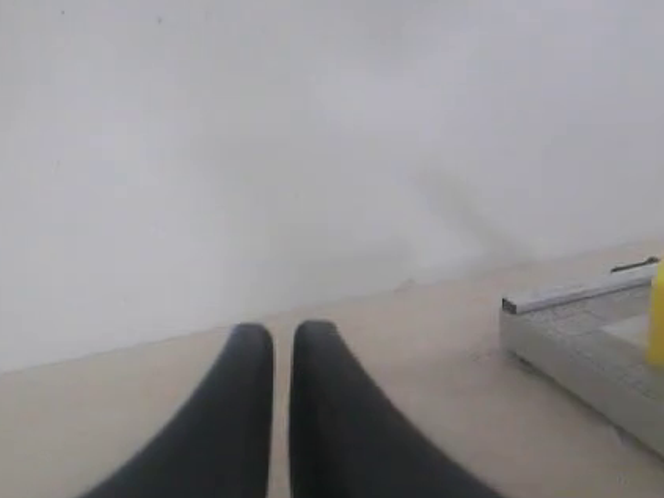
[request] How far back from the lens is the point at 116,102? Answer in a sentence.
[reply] The depth at the point at 116,102 is 24 inches.
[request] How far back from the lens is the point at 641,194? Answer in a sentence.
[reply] The depth at the point at 641,194 is 34 inches.
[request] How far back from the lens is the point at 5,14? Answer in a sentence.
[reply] The depth at the point at 5,14 is 22 inches.
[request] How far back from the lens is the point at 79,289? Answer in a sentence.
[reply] The depth at the point at 79,289 is 26 inches.
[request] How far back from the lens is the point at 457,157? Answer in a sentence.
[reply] The depth at the point at 457,157 is 30 inches.
